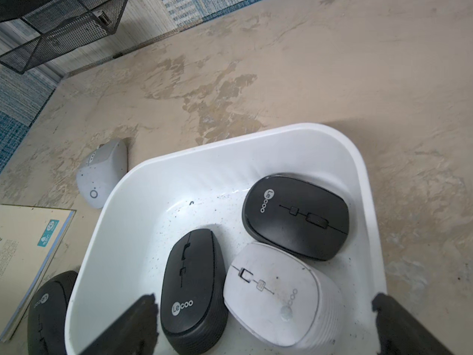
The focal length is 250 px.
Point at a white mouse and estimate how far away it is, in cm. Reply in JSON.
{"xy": [283, 299], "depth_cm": 18.0}
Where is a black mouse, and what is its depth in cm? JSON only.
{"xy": [295, 216], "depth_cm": 21.2}
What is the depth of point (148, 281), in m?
0.27
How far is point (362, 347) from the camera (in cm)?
17.5
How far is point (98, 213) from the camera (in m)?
0.36
